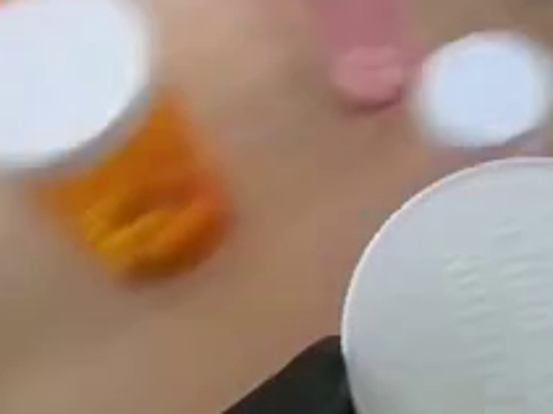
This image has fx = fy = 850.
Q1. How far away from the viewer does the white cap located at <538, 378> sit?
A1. 89 mm

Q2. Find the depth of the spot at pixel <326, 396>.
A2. 88 mm

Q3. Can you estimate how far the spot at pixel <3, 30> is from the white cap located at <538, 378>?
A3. 143 mm

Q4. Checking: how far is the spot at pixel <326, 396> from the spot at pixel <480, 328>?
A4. 19 mm

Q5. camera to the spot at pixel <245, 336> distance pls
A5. 219 mm

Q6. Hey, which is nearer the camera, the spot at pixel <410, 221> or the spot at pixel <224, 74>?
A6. the spot at pixel <410, 221>

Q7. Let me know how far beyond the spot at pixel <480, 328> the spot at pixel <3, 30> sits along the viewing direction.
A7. 98 mm

